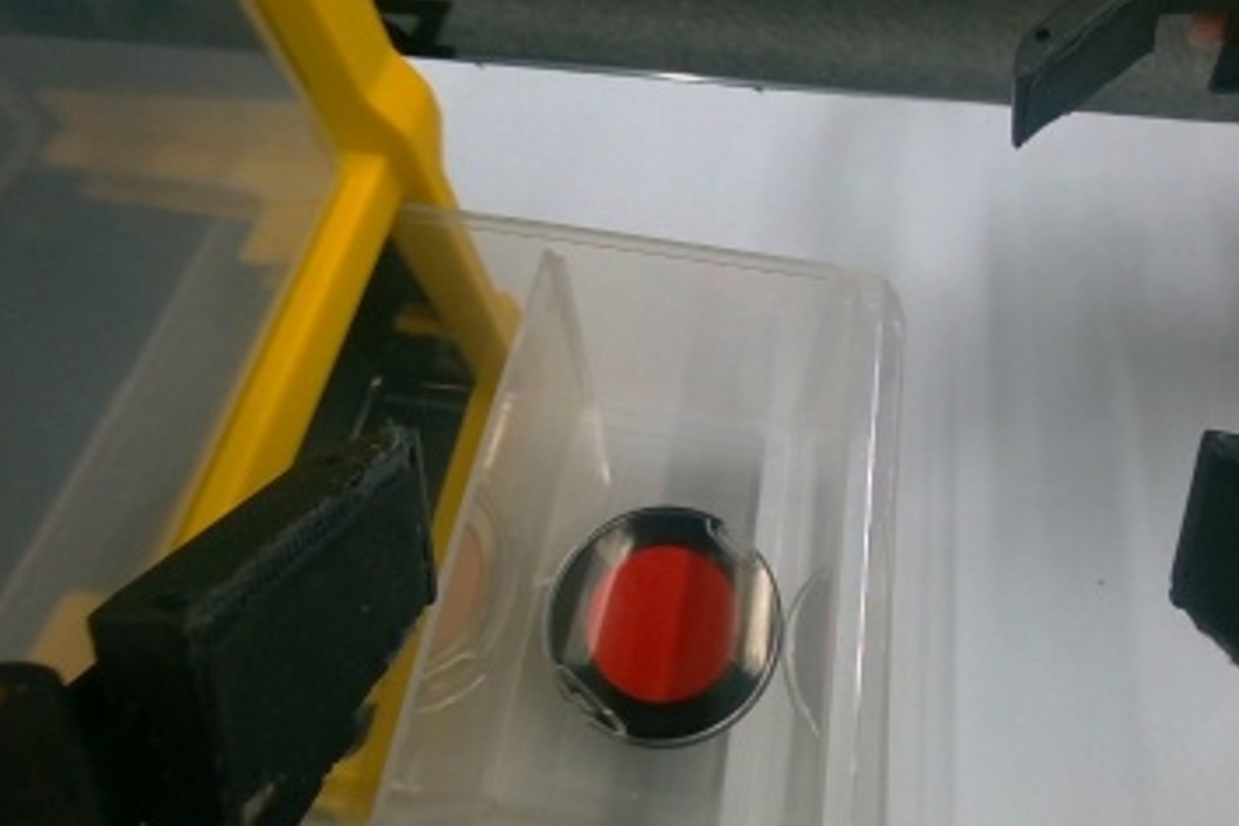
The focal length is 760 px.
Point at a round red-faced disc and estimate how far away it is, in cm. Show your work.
Location: (659, 614)
Endpoints: (661, 547), (661, 701)
Size in pixels = 701 - 547 = 154 px
Physical size ≈ 4.0 cm
Distance from the camera = focal length · physical size / size in pixels = 760 · 4.0 / 154 = 19.7 cm
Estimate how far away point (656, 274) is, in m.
0.176
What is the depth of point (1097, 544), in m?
0.243
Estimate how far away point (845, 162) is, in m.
0.312
